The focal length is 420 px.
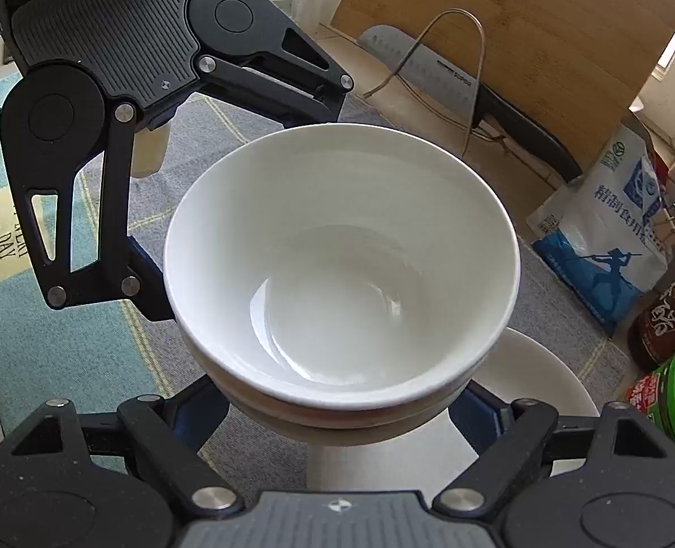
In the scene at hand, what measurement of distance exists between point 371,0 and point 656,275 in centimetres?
42.7

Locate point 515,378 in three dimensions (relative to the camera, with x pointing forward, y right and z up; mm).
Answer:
(230, 107, -62)

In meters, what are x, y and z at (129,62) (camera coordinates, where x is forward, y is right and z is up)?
(0.128, -0.077, 0.078)

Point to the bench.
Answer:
[192,171]

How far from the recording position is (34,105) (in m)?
0.110

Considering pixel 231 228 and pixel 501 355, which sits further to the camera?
pixel 501 355

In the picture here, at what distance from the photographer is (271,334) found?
14.0cm

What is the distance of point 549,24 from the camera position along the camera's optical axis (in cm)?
31.1

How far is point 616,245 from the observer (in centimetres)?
30.1

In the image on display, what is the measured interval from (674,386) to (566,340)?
0.108 metres

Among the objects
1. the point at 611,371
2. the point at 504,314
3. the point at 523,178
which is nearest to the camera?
the point at 504,314

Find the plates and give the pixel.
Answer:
(535, 389)

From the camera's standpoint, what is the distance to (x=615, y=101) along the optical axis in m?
0.296

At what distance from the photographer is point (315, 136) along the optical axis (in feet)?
0.477

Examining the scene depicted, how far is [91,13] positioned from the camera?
11.4 cm

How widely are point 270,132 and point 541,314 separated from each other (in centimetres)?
30.2

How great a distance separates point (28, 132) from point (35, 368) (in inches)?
7.21

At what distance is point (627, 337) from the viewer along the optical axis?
316 millimetres

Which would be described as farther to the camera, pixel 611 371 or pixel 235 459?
pixel 611 371
